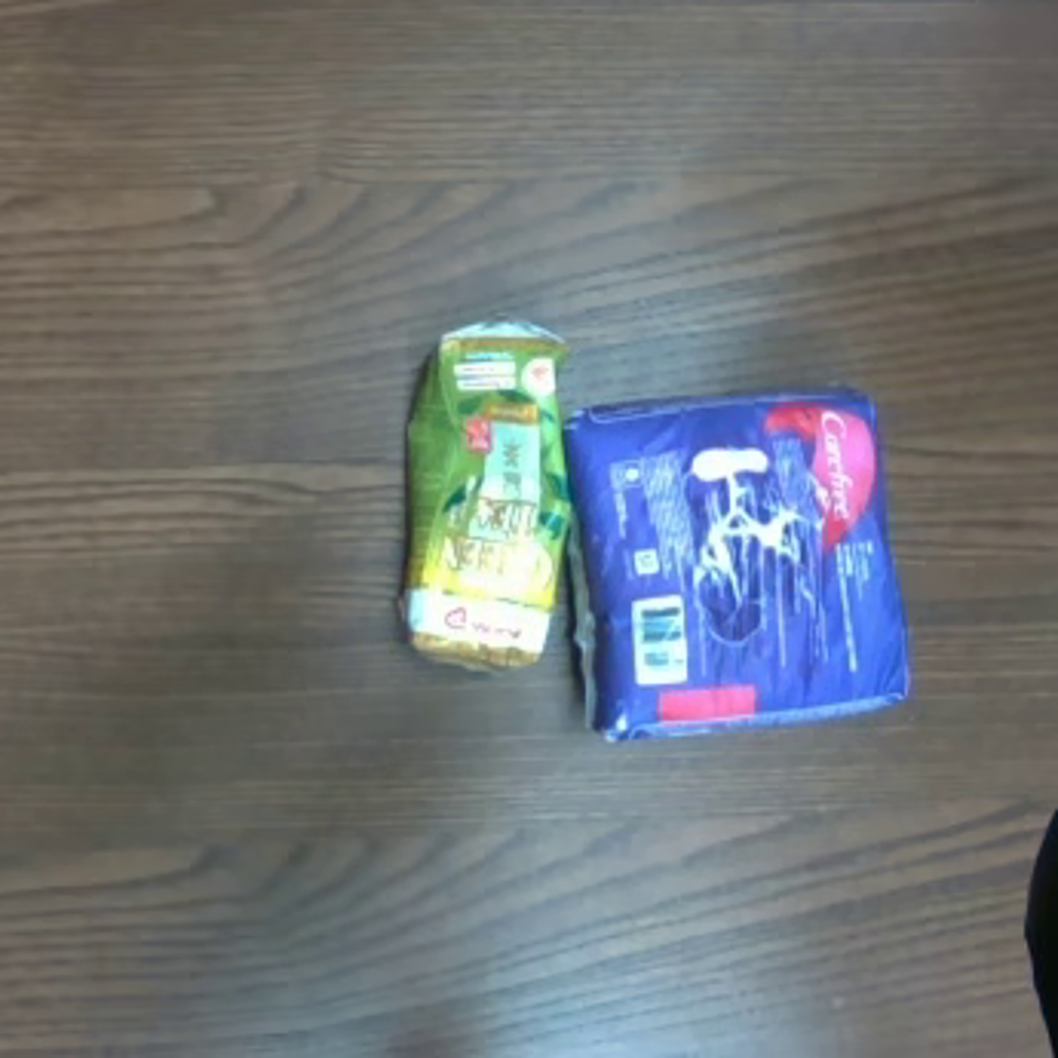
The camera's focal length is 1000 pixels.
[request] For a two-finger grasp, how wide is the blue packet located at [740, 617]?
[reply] approximately 121 millimeters
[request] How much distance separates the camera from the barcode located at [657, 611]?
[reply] approximately 378 millimeters
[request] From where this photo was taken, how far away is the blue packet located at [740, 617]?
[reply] approximately 377 millimeters
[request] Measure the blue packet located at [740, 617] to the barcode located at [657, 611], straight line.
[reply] approximately 31 millimeters
